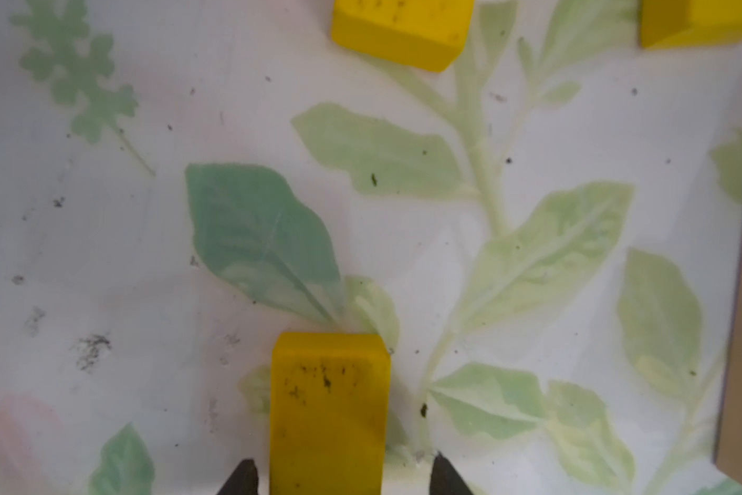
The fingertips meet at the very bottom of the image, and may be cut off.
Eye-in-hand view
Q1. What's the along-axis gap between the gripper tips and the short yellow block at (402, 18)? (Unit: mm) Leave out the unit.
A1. 27

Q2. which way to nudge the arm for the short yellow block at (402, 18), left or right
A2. right

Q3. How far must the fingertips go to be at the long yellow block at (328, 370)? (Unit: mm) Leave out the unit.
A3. 33

